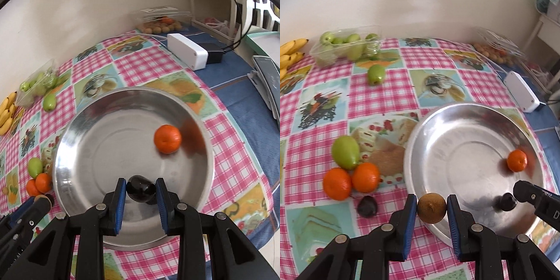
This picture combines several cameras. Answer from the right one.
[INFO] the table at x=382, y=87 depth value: 28.2 centimeters
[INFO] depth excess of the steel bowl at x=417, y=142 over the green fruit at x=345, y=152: 2.7 centimeters
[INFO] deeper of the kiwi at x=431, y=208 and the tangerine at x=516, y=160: the tangerine
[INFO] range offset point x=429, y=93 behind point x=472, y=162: 6.2 centimeters
